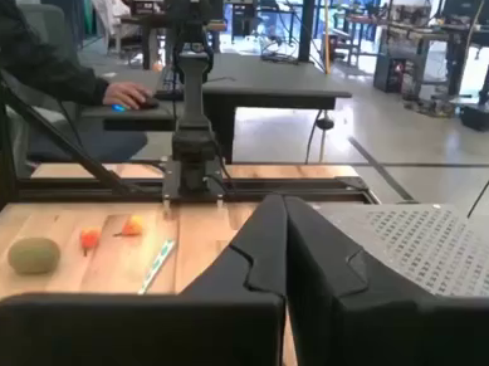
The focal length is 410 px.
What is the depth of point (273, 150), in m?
3.375
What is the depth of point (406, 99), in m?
5.060
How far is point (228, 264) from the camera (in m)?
0.067
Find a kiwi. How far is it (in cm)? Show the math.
Pixel: (33, 257)
Endpoints: (33, 238), (33, 273)
Span in pixels = 273 - 238 = 35 px
Physical span ~ 5.1 cm
Depth = focal length * physical span / span in pixels = 410 * 5.1 / 35 = 59.7 cm
